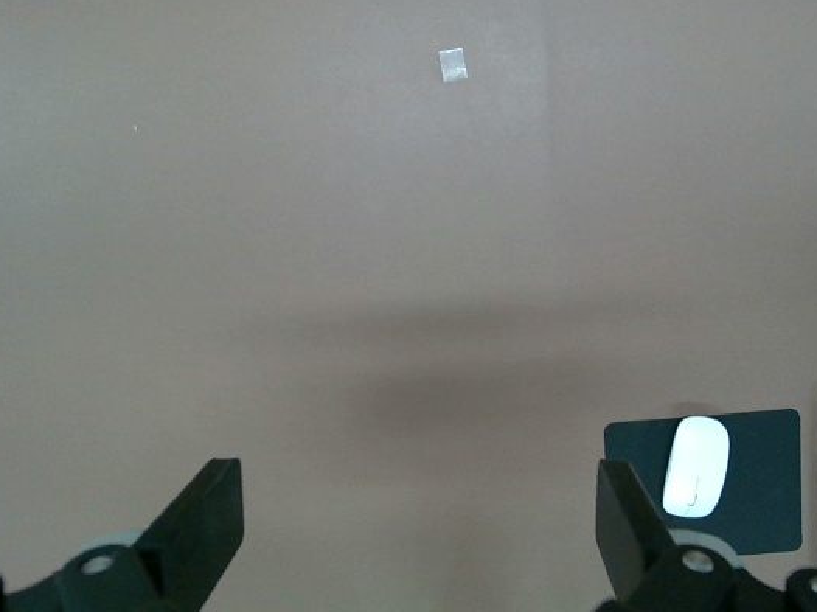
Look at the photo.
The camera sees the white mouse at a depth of 62.1 cm.
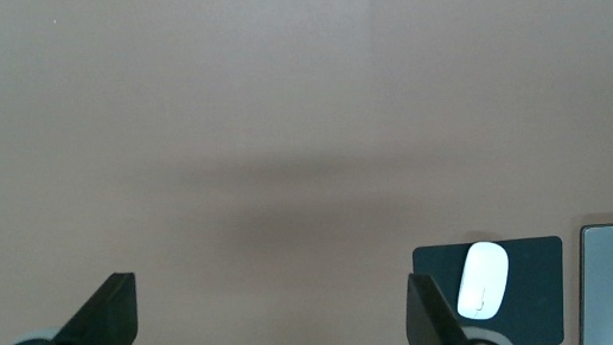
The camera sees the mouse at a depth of 62.1 cm.
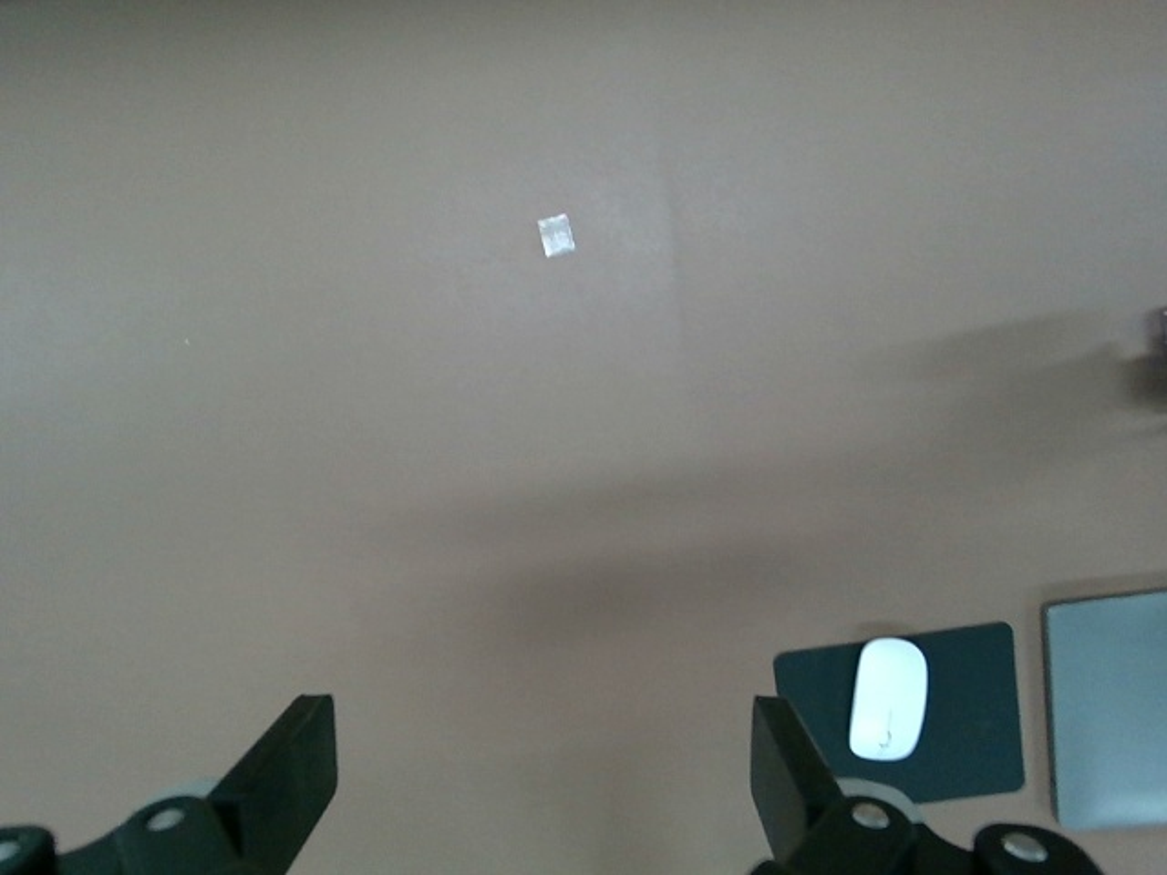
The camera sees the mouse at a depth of 60.4 cm.
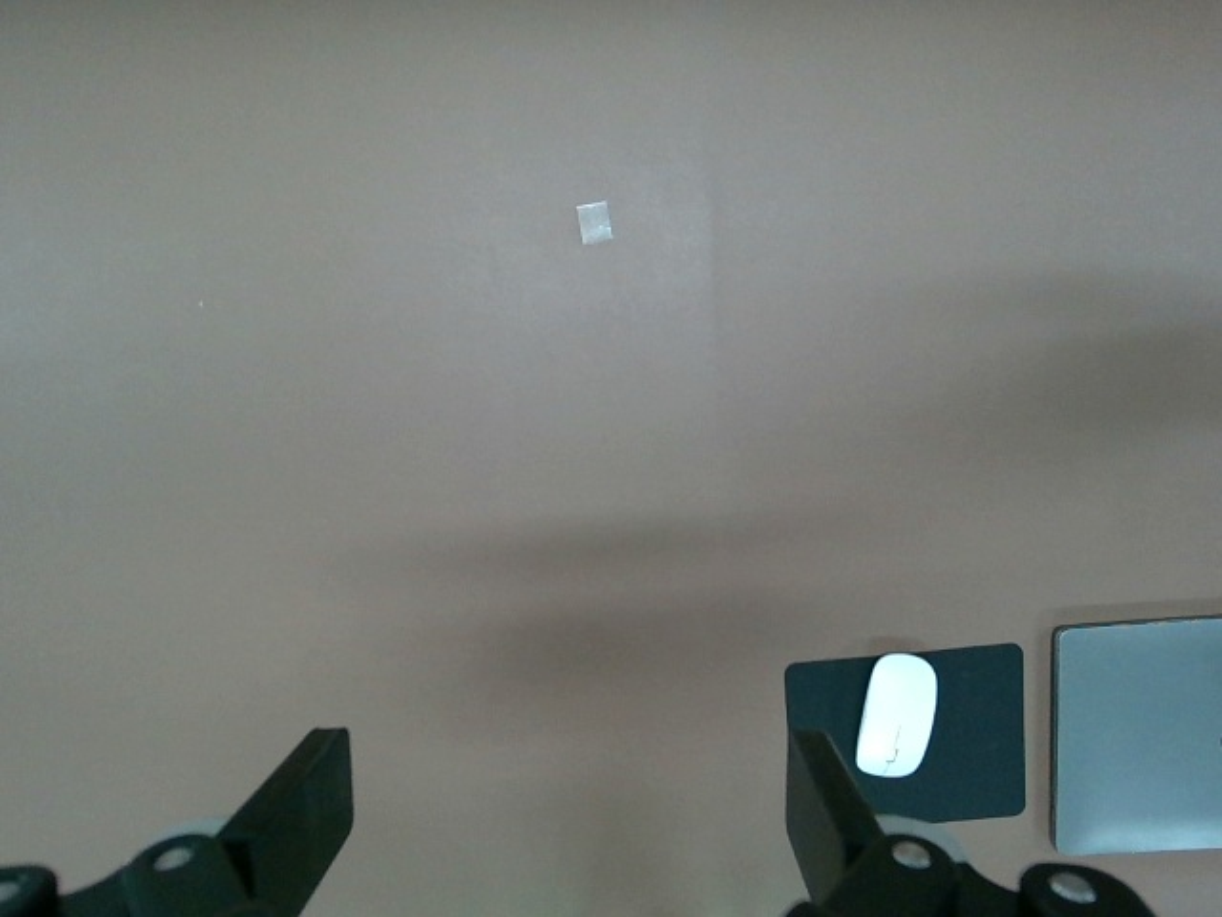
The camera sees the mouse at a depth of 62.6 cm.
